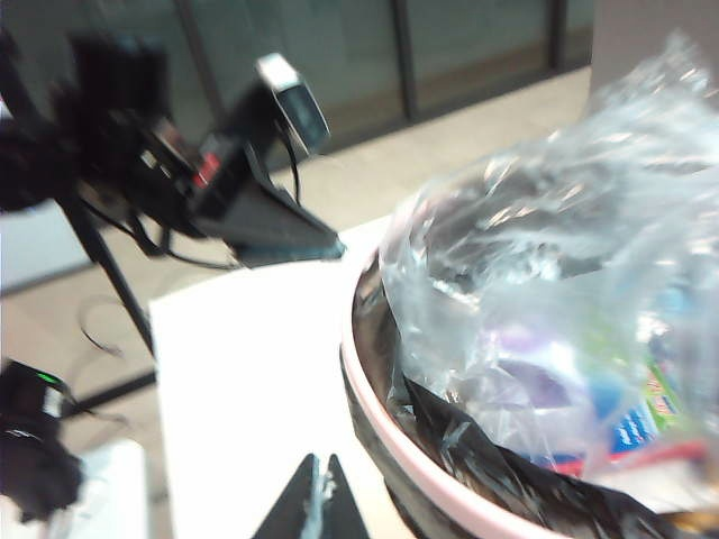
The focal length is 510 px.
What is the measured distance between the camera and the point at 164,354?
2.202 feet

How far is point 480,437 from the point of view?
0.628ft

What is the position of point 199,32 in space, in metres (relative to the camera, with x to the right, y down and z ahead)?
(-0.801, -1.135, 2.471)

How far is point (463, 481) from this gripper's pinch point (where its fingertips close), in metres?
0.11

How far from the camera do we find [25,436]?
419 millimetres

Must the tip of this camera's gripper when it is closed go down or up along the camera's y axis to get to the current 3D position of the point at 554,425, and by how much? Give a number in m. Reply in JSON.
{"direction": "down", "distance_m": 0.025}

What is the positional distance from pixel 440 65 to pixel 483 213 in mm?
2906

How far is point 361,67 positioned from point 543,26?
3.657 ft

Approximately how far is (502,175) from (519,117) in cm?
277.8

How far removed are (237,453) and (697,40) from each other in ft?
2.21

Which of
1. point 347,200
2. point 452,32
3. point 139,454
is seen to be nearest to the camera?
point 139,454

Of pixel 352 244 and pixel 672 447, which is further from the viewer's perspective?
pixel 352 244

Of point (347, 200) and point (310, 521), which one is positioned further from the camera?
point (347, 200)

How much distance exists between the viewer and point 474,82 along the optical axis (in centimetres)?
301.6

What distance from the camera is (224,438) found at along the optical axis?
544 mm

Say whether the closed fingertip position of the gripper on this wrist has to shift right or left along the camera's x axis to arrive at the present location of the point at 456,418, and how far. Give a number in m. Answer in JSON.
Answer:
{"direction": "right", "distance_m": 0.044}

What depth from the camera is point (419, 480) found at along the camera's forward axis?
0.20 metres

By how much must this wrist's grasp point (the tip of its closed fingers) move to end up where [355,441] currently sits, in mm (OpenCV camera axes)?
(-2, 138, 418)

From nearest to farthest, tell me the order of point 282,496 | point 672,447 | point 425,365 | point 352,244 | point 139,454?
point 282,496
point 672,447
point 425,365
point 139,454
point 352,244

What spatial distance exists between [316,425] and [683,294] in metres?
0.43

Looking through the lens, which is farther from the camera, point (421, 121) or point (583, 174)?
point (421, 121)

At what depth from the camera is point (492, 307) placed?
20.9 centimetres

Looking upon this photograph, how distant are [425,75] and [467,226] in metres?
2.86

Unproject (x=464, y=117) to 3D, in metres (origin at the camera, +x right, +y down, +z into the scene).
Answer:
(0.559, -0.854, 2.905)

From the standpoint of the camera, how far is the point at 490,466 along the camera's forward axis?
181 mm

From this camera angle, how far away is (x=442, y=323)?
223mm

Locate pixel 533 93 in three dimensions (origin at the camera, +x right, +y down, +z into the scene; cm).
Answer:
(98.5, -102.8, 302.8)
